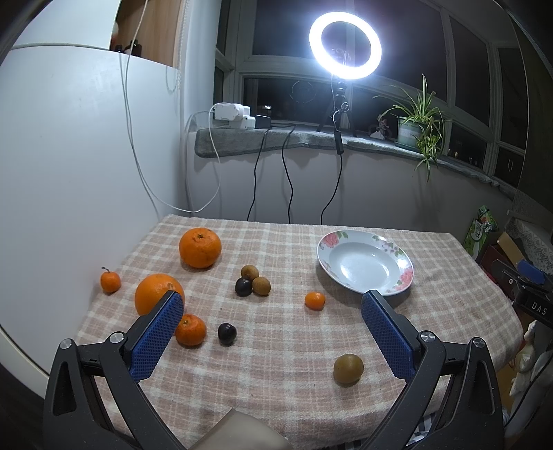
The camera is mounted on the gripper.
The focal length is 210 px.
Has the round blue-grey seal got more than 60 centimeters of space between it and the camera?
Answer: I can't find the round blue-grey seal in this picture.
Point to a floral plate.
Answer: <327, 242>
